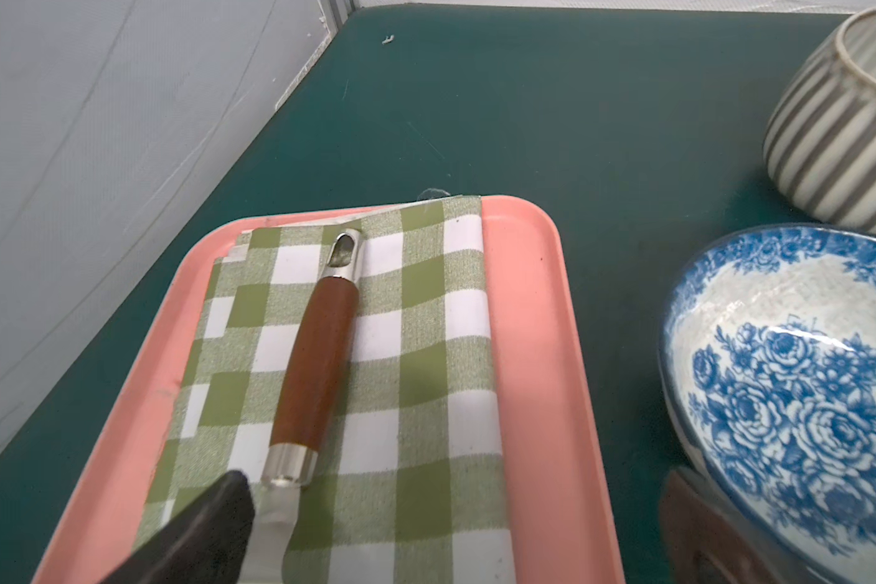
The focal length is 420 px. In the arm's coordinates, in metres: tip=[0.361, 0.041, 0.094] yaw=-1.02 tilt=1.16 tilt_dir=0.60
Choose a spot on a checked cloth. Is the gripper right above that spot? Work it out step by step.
Checked cloth: at (432, 393)
Spot straight below the gripper: (475, 549)
Gap right in the picture ≈ -0.018 m
Gap up in the picture ≈ 0.055 m
Picture right, in the arm's axes = (cos(yaw), sin(yaw)) = (cos(-1.02), sin(-1.02)) = (0.523, -0.852)
Picture up, in the arm's axes = (-sin(yaw), cos(yaw)) = (0.852, 0.523)
Move = gap right · picture right + gap up · picture up = -0.018 · (0.523, -0.852) + 0.055 · (0.852, 0.523) = (0.037, 0.044) m
Goal = tip + move = (0.361, 0.041) + (0.037, 0.044) = (0.398, 0.085) m
Distance to move = √(0.037² + 0.044²) = 0.057 m
Lined up (within 0.02 m)? 0.057 ≥ 0.02, so no
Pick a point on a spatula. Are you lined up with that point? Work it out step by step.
Spatula: at (321, 356)
Spot straight below the gripper: (475, 549)
Gap right in the picture ≈ -0.066 m
Gap up in the picture ≈ 0.069 m
Picture right, in the arm's axes = (cos(yaw), sin(yaw)) = (cos(-1.02), sin(-1.02)) = (0.523, -0.852)
Picture up, in the arm's axes = (-sin(yaw), cos(yaw)) = (0.852, 0.523)
Move = gap right · picture right + gap up · picture up = -0.066 · (0.523, -0.852) + 0.069 · (0.852, 0.523) = (0.024, 0.092) m
Goal = tip + move = (0.361, 0.041) + (0.024, 0.092) = (0.385, 0.133) m
Distance to move = √(0.024² + 0.092²) = 0.095 m
Lined up (within 0.02 m)? 0.095 ≥ 0.02, so no
